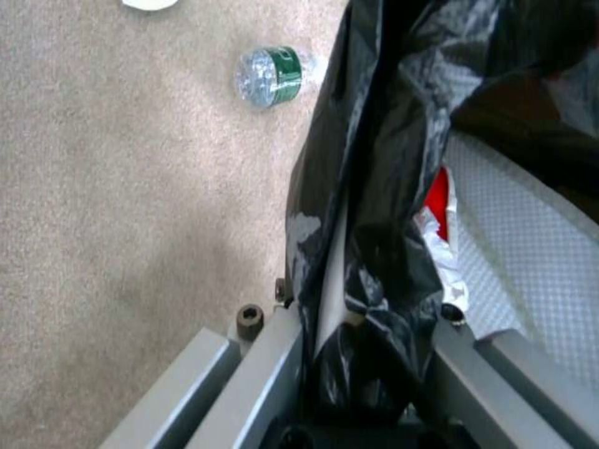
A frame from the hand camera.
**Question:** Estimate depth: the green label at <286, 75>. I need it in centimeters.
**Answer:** about 41.6 centimeters

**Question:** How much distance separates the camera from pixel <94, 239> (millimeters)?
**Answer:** about 318 millimeters

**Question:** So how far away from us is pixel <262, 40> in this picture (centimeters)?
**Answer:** about 47.1 centimeters

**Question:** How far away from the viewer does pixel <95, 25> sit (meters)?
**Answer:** about 0.308 meters

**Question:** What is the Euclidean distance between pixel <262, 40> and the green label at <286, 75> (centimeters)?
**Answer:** about 9.0 centimeters

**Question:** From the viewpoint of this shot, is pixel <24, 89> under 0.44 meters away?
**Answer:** yes

